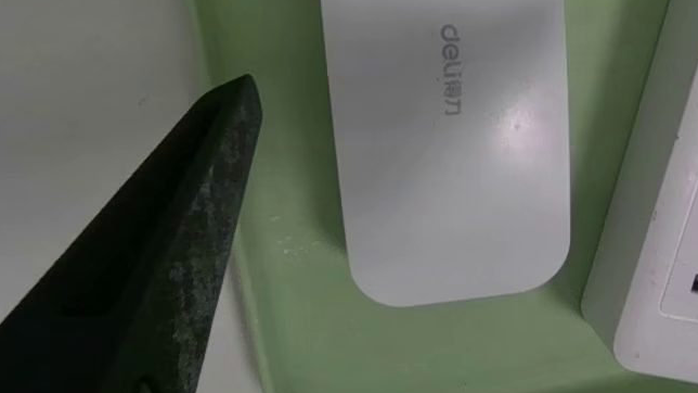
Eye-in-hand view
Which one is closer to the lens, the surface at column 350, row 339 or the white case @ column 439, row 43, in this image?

white case @ column 439, row 43

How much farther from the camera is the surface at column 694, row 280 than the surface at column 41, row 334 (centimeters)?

10.6

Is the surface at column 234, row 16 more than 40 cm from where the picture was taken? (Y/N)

N

